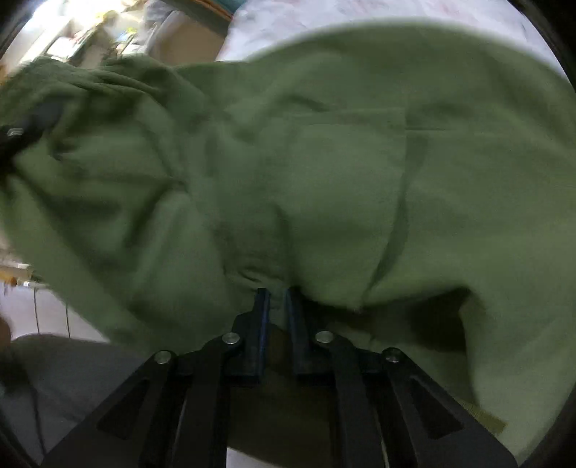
I'd like the distance from the camera to pixel (232, 251).
a. 0.247 m
b. 0.121 m
c. 0.059 m
b.
Along the viewing direction, how far away is pixel (165, 138)?
a. 0.654 m
b. 0.381 m
c. 0.222 m
d. 0.129 m
d.
Judge whether pixel (438, 312) lies more than 0.2 m away from the camera.
a. Yes
b. No
b.
Out of pixel (454, 167) and pixel (199, 147), which is closer in?
a. pixel (199, 147)
b. pixel (454, 167)
b.
How far off is pixel (413, 204) from whoever took this picture?
a. 0.085 m
b. 0.158 m
a.
